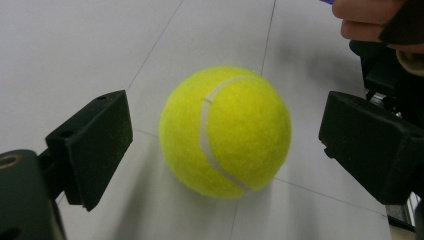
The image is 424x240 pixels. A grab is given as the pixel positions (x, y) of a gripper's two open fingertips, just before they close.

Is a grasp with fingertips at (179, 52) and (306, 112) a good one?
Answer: No

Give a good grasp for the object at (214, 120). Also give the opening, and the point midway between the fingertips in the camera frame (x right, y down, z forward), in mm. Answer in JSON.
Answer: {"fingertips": [[151, 96], [290, 185]], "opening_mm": 84, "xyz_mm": [4, 10, 111]}

